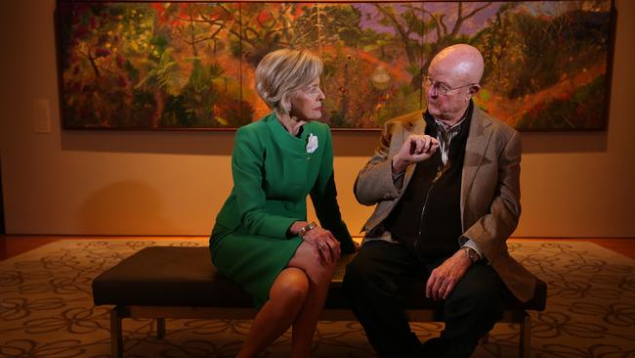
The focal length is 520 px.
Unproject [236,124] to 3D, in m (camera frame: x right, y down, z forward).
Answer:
(-0.75, -0.50, 4.84)

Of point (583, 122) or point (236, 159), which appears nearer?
point (236, 159)

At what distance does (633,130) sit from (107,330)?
4.72 m

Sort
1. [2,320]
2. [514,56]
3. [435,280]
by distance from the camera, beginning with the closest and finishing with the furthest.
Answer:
[435,280], [2,320], [514,56]

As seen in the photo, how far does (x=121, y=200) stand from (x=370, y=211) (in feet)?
7.86

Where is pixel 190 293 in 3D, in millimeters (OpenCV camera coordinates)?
(-510, 460, 2088)

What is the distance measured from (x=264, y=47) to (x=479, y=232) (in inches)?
130

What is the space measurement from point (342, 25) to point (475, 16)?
1.19m

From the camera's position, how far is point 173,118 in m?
4.83

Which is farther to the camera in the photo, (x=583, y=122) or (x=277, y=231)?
(x=583, y=122)

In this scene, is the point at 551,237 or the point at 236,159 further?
the point at 551,237

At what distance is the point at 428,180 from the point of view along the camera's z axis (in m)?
2.10

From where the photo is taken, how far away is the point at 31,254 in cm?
423

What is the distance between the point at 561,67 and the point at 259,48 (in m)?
2.74

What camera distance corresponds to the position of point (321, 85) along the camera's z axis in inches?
187

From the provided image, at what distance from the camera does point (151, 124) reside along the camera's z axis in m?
4.85

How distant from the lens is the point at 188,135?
16.1 feet

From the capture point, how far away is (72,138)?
195 inches

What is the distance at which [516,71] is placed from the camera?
15.5 feet

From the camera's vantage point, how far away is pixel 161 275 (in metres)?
2.13

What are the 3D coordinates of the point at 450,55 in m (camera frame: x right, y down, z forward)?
(0.53, -0.49, 2.07)

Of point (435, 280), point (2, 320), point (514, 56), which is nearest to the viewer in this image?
point (435, 280)

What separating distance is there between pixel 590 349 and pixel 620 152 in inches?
120
